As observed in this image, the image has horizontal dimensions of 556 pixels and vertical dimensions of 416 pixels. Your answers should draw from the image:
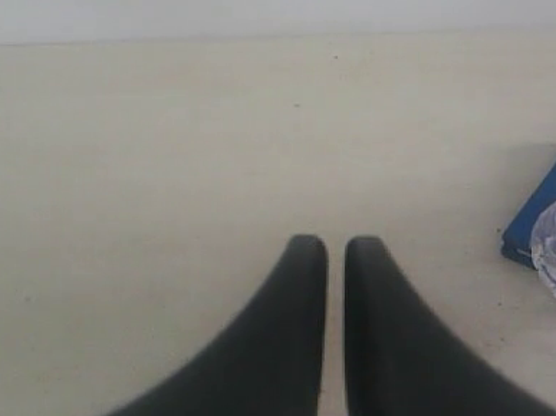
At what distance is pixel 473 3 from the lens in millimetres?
673

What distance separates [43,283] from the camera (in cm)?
41.7

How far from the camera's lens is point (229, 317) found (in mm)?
388

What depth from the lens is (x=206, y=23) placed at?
0.671 m

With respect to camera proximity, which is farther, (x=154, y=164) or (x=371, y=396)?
(x=154, y=164)

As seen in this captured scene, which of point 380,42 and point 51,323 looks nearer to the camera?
point 51,323

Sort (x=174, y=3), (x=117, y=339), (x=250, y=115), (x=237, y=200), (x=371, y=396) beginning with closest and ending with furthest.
(x=371, y=396) < (x=117, y=339) < (x=237, y=200) < (x=250, y=115) < (x=174, y=3)

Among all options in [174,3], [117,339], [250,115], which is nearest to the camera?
[117,339]

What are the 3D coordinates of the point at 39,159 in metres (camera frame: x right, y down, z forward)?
(-0.167, -0.035, 0.518)

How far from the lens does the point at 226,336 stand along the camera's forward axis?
85mm

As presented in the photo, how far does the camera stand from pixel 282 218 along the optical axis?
0.454 m

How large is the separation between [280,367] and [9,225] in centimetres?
41.7

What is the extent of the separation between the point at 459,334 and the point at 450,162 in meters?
0.162

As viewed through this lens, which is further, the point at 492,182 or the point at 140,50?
the point at 140,50

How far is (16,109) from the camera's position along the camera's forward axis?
57.9 cm

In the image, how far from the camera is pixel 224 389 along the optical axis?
2.81 inches

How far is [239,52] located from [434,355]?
0.602 m

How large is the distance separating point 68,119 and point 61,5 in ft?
0.493

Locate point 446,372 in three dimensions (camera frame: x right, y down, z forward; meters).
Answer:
(0.018, 0.017, 0.075)

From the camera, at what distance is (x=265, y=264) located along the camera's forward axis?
421 millimetres

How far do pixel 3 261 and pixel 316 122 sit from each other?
23.9 centimetres

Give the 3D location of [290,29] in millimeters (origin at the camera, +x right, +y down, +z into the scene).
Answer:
(12, -175, 681)

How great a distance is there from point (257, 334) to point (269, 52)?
23.38 inches
